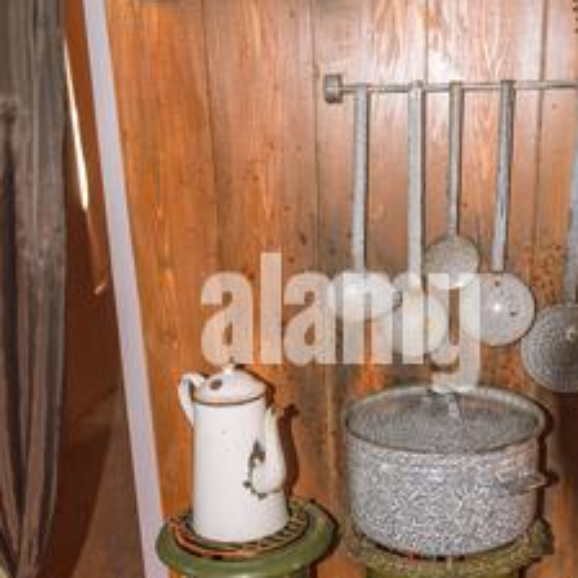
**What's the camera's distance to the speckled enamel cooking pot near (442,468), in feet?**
roughly 4.9 ft

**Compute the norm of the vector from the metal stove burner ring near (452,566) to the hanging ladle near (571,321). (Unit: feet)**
roughly 1.2 ft

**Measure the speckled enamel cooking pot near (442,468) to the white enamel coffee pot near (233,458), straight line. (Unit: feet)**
roughly 0.9 ft

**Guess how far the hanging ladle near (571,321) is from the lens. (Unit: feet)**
roughly 5.5 ft

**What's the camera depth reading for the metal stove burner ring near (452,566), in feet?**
roughly 5.1 ft

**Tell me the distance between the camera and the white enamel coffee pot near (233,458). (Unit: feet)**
roughly 5.3 ft

